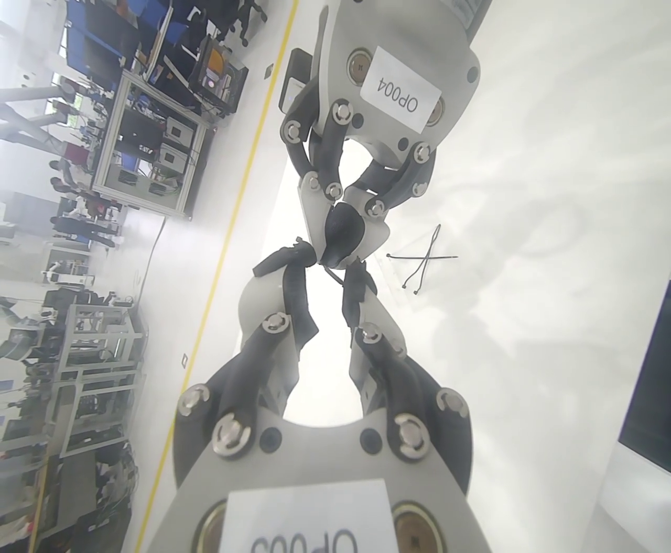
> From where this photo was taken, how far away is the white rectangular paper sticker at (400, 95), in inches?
4.1 inches.
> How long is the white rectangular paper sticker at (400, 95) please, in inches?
1.4 inches.
